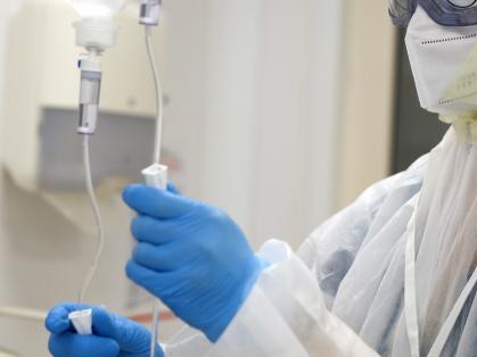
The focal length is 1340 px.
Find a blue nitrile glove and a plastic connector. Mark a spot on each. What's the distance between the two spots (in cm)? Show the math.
Blue nitrile glove: pixel (190, 258), depth ≈ 113.0 cm
Plastic connector: pixel (89, 91), depth ≈ 116.5 cm
Offset across the image ≈ 17.0 cm
Depth offset = 116.5 - 113.0 = 3.5 cm
Total distance = √(offset across the image² + depth offset²) = √(17.0² + 3.5²) = 17.4 cm
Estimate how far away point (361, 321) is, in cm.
139.2
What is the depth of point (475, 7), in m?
1.31
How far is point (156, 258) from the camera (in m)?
1.12
